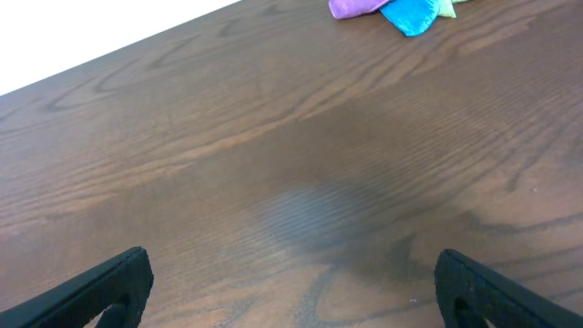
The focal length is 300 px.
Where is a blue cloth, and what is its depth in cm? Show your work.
Pixel: (412, 14)
Opposite edges: (387, 18), (434, 18)
Size in pixels = 434 - 387 = 47 px
Real size ≈ 6.5 cm
Depth = focal length × real size / size in pixels = 300 × 6.5 / 47 = 41.5 cm
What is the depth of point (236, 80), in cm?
44.7
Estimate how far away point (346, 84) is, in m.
0.40
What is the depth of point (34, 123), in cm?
49.0
